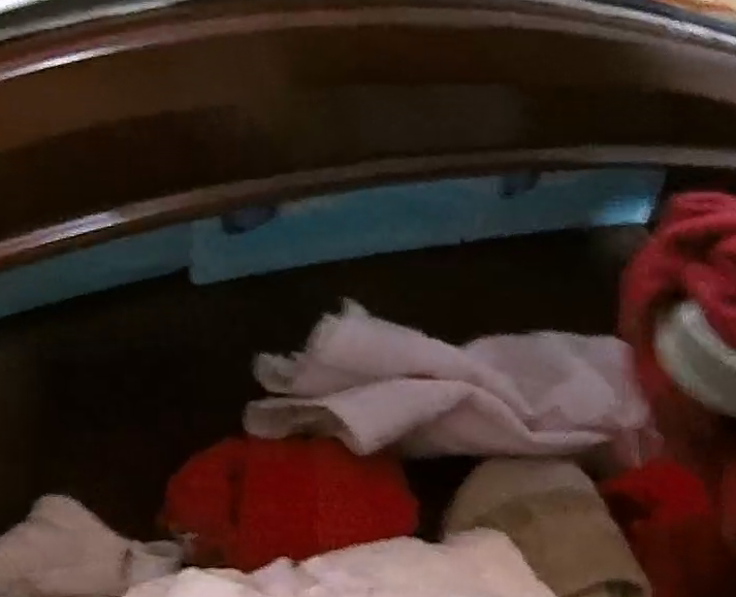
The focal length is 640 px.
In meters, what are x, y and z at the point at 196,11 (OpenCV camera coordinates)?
(-0.030, -0.058, 0.112)

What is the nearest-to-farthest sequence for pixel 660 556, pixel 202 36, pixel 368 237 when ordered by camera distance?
pixel 202 36
pixel 660 556
pixel 368 237

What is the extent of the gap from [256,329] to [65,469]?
92 millimetres

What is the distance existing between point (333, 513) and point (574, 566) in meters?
0.068

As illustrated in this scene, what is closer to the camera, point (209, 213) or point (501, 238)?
point (209, 213)

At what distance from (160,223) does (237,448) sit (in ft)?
0.235

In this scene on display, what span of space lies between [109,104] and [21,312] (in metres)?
0.161

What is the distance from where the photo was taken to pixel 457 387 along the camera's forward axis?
0.585 feet

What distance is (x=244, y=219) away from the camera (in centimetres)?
24.4

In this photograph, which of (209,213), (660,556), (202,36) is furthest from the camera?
(660,556)

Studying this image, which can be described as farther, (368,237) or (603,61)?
(368,237)

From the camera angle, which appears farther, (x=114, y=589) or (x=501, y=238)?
(x=501, y=238)

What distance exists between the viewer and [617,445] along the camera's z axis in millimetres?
200

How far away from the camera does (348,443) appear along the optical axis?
17.5cm

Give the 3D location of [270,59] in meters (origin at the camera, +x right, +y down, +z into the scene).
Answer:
(-0.018, -0.049, 0.120)

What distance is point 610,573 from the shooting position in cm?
15.0

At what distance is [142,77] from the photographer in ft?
0.360

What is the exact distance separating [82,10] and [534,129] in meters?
0.118

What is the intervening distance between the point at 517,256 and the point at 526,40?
0.176m

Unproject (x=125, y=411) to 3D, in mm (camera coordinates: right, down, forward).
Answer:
(-85, 38, 209)

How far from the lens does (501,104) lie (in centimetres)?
15.7

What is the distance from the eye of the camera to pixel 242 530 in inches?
6.29

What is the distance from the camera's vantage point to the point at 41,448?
192 millimetres
